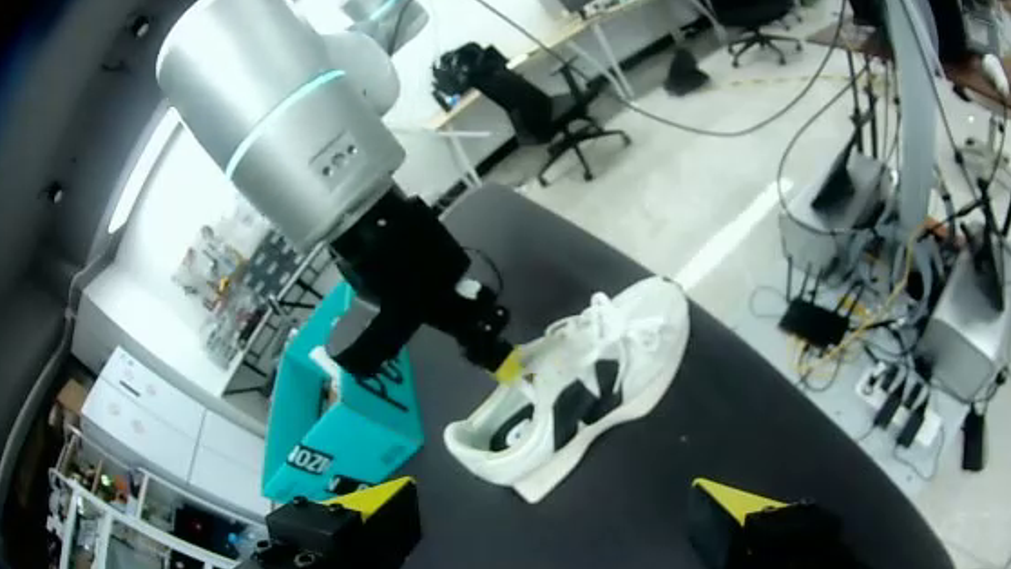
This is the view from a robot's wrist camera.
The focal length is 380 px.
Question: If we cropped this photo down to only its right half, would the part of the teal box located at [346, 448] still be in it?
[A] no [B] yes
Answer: A

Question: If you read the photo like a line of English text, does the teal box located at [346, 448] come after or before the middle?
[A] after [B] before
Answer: B

